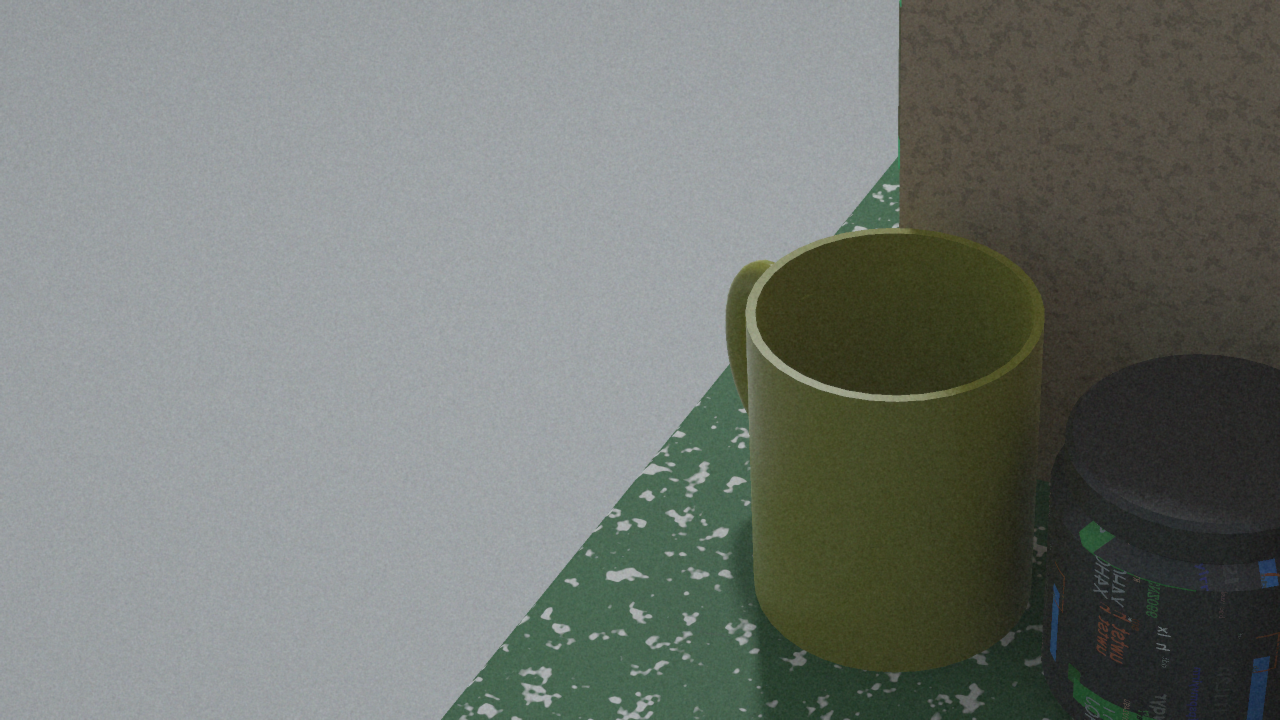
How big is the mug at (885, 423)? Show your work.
Real size ≈ 13.8 cm
Opposite edges: (885, 228), (885, 671)
Size in the image = 671 − 228 = 443 px
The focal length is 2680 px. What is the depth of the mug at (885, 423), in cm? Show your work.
Depth = focal length × real size / size in the image = 2680 × 13.8 / 443 = 83.5 cm
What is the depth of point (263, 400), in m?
2.17
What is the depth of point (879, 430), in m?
0.78
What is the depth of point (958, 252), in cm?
83.6
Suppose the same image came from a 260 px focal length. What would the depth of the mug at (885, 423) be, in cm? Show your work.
Depth = focal length × real size / size in the image = 260 × 13.8 / 443 = 8.1 cm
